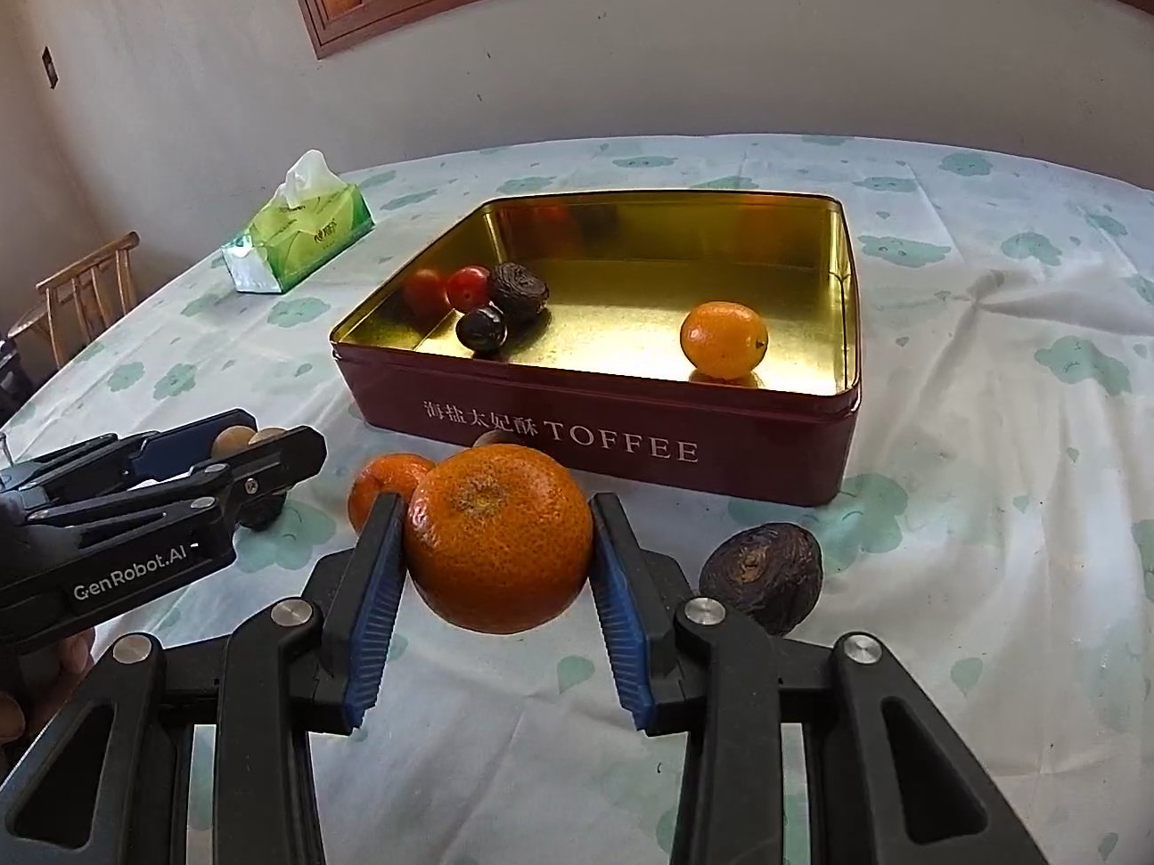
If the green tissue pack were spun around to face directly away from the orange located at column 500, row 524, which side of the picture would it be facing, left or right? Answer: Left.
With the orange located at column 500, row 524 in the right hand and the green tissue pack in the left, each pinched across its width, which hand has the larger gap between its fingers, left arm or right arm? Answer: Left arm.
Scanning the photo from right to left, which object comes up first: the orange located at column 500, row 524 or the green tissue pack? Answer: The orange.
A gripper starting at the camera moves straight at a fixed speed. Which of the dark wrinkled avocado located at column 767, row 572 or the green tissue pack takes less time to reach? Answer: The dark wrinkled avocado.
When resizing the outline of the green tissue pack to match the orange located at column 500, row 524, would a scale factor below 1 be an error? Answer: No.
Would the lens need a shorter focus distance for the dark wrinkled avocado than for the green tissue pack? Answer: Yes.
